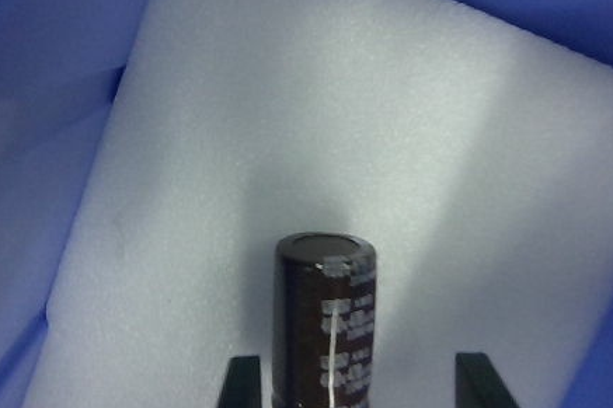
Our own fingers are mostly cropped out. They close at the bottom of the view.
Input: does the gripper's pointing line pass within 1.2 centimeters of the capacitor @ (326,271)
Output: No.
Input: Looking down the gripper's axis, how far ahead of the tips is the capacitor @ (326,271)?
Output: About 2.1 centimeters along the axis.
